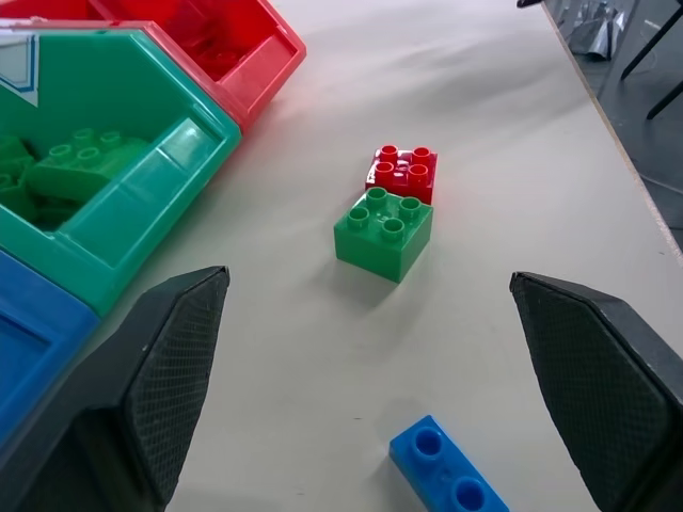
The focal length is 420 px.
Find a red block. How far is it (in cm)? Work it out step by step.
Location: (407, 173)
Opposite edges: (373, 162), (434, 177)
Apparent span = sqrt((434 - 373)^2 + (177 - 162)^2) = 63 px
Physical span ≈ 3.0 cm
Distance = focal length * physical span / apparent span = 420 * 3.0 / 63 = 20.0 cm
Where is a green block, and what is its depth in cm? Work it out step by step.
Location: (382, 234)
Opposite edges: (346, 215), (422, 247)
Apparent span = sqrt((422 - 346)^2 + (247 - 215)^2) = 82 px
Physical span ≈ 3.6 cm
Distance = focal length * physical span / apparent span = 420 * 3.6 / 82 = 18.4 cm
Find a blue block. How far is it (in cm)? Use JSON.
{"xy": [444, 479], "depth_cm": 11.2}
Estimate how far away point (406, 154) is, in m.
0.216
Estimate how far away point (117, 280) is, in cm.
15.0
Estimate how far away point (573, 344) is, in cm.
7.7
